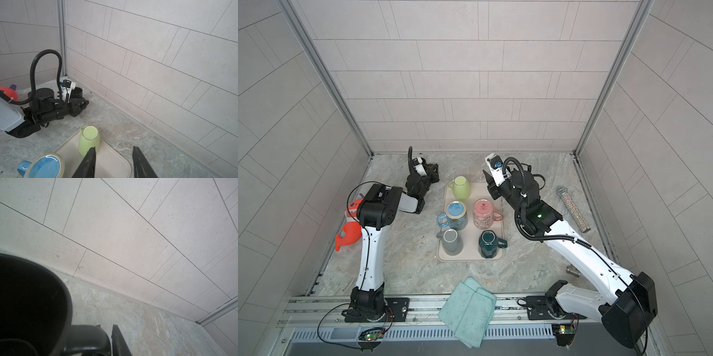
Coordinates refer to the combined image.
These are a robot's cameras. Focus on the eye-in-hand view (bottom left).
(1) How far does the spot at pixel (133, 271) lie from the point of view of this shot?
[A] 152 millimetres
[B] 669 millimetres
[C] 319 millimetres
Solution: C
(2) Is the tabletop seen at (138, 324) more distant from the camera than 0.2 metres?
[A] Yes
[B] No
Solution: A
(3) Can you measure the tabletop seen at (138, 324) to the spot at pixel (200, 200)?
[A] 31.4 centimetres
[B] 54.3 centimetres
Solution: A
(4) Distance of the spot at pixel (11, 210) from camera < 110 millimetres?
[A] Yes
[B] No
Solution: B
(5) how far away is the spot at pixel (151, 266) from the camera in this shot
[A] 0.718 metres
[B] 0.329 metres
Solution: B
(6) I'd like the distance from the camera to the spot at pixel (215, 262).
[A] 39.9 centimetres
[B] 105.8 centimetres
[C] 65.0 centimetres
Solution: A
